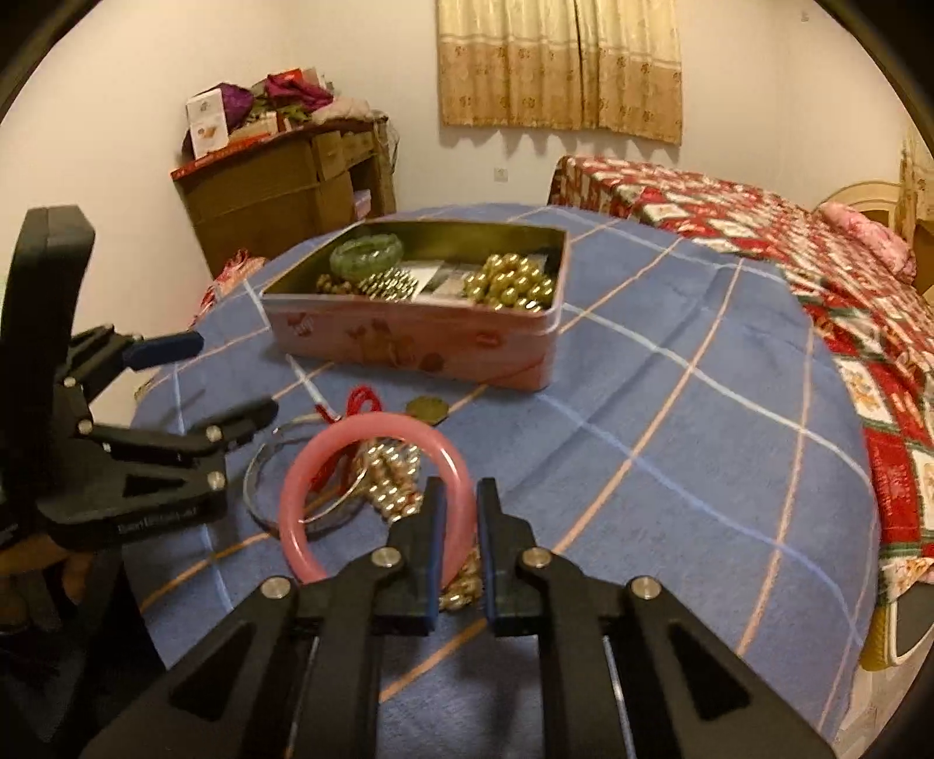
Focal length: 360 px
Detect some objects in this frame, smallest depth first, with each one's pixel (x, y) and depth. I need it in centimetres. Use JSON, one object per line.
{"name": "silver bangle", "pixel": [333, 516], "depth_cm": 14.2}
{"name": "pearl bead necklace", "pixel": [393, 468], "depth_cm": 15.1}
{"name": "red string", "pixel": [360, 395], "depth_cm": 18.4}
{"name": "cardboard box", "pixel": [463, 340], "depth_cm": 18.5}
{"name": "bronze coin", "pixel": [431, 410], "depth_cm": 18.6}
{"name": "cardboard box", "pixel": [283, 166], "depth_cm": 88.8}
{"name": "cardboard box", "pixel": [327, 148], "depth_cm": 94.2}
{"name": "cardboard box", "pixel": [268, 227], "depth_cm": 104.3}
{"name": "cardboard box", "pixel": [333, 208], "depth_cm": 110.7}
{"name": "cardboard box", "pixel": [349, 141], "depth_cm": 118.9}
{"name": "cardboard box", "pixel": [365, 140], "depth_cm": 137.6}

